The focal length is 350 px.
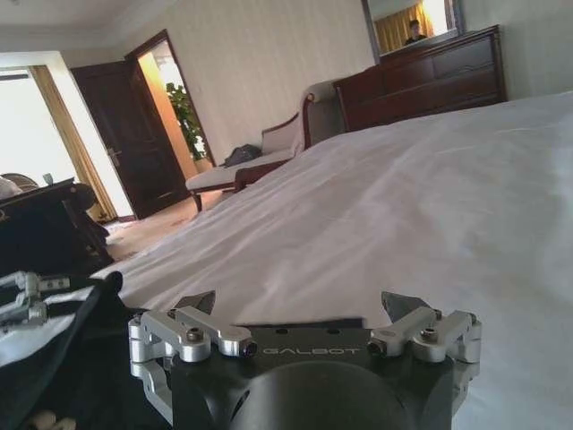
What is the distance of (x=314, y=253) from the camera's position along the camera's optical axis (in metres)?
0.44

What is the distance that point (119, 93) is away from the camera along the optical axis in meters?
4.55

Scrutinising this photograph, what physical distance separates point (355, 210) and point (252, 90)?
11.836 feet

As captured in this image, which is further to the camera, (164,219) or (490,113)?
(164,219)

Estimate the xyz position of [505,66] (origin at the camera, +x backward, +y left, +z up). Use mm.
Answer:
(-2565, -1651, 1120)

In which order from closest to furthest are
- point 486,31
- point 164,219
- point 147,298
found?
point 147,298
point 486,31
point 164,219

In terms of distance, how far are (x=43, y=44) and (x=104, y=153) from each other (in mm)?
1342

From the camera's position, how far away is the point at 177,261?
581 millimetres

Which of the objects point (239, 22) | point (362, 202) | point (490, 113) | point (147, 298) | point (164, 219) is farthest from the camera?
point (164, 219)

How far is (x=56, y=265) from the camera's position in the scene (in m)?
2.99

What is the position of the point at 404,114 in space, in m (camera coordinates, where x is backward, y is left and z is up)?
(-2.639, -0.922, 0.785)

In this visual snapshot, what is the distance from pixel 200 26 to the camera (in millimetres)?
3874

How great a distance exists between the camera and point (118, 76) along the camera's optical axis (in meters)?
4.55

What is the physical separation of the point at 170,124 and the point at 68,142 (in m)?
1.37

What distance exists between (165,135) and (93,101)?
98.0 centimetres

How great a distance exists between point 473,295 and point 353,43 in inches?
128.06

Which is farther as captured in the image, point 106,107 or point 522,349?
point 106,107

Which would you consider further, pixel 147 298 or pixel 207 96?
pixel 207 96

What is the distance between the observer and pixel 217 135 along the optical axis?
14.449 feet

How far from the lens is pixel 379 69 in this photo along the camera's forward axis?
103.02 inches

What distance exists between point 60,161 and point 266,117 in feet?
9.70

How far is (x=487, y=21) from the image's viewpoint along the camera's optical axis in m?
2.52

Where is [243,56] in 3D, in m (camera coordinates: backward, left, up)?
(-3.733, 0.410, 1.724)
